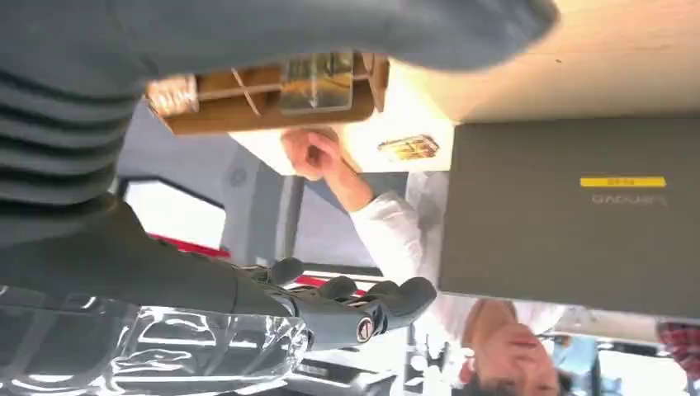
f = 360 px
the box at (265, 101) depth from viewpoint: 28.7 centimeters
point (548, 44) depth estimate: 34.7 centimeters
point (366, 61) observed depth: 23.8 centimeters
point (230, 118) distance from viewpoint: 30.6 centimeters
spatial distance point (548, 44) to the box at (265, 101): 27.9 centimeters
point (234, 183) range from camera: 149.7 centimeters
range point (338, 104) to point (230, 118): 11.3 centimeters
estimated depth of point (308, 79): 25.2 centimeters
